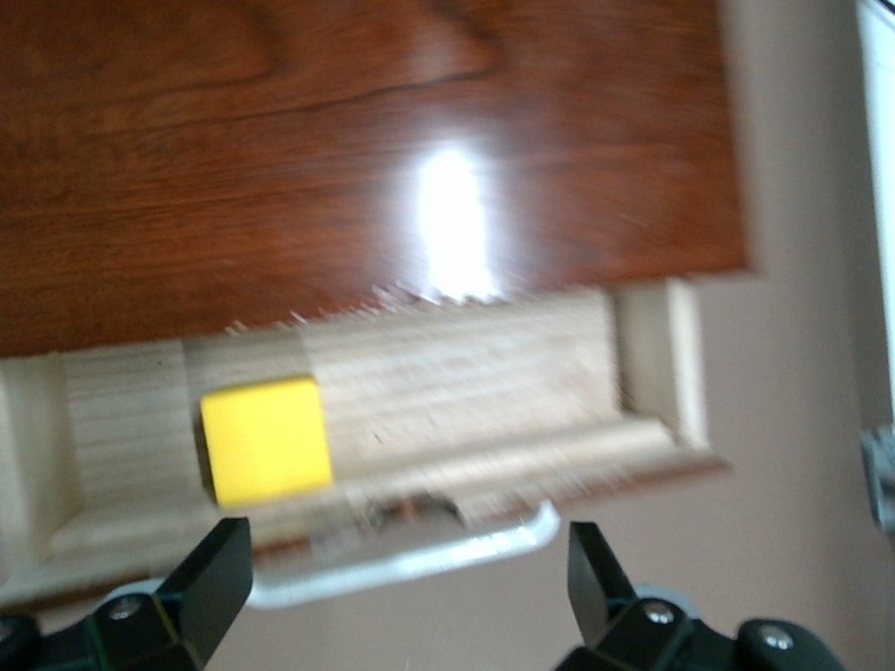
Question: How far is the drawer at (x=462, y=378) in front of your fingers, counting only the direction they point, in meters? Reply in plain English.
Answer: Along the tool axis, the drawer at (x=462, y=378) sits beyond the tool tip by 0.148 m.

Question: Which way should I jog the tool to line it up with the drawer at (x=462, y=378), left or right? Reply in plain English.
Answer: To bring the tool in line with the drawer at (x=462, y=378), nudge it right.

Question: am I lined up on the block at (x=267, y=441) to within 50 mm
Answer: nope

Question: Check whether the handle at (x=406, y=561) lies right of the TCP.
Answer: nope

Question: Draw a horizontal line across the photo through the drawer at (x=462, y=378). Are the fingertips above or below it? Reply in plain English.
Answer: In the photo, the fingertips are below the drawer at (x=462, y=378).

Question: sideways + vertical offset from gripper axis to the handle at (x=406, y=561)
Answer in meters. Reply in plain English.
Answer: In gripper coordinates, pointing the fingers straight at the handle at (x=406, y=561) calls for a shift of 0.011 m to the left and 0.064 m down.

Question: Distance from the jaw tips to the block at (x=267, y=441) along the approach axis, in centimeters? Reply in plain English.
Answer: The along-axis distance from the fingertips to the block at (x=267, y=441) works out to 7.8 cm.

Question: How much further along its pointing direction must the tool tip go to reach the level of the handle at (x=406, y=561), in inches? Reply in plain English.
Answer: The along-axis distance from the fingertips to the handle at (x=406, y=561) works out to 3.9 in.

